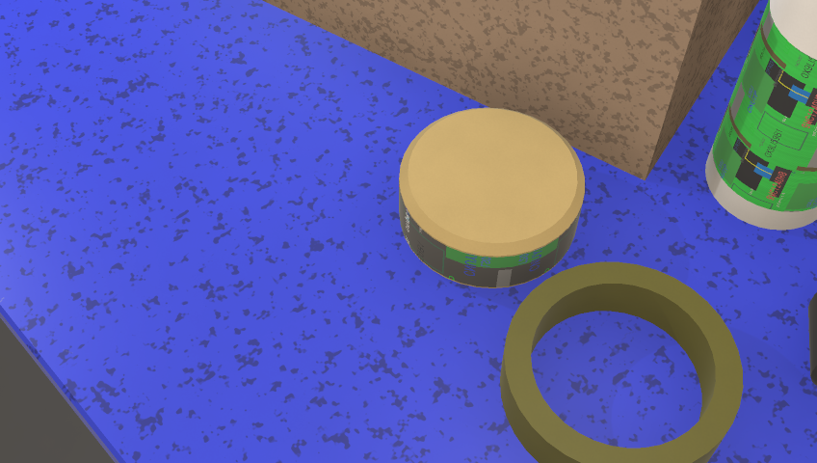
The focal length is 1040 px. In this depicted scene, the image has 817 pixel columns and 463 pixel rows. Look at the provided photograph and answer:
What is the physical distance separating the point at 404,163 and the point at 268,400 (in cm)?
12.3

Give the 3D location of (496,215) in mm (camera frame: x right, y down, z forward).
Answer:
(39, -7, 457)

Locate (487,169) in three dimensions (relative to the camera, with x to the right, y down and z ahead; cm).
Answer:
(3.6, -2.8, 47.2)

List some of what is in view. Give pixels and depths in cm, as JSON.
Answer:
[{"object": "can", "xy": [489, 197], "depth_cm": 46.3}]

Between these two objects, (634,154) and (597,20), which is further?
(634,154)

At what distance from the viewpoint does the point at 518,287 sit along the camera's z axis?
0.477 metres

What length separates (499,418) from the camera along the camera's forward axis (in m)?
0.441

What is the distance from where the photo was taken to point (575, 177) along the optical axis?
46.9 centimetres

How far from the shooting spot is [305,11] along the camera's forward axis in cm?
56.8

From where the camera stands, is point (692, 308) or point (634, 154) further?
point (634, 154)

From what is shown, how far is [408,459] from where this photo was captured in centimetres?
43.0

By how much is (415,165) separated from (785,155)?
0.535 ft

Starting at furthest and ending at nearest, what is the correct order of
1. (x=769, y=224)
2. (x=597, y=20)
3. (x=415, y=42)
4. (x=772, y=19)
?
(x=415, y=42), (x=769, y=224), (x=597, y=20), (x=772, y=19)

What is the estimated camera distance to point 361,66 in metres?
0.555

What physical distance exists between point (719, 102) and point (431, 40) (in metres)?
0.154

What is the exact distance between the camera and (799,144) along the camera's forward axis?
0.445 metres

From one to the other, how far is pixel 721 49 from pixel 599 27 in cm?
11.3

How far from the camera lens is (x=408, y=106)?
0.539 metres
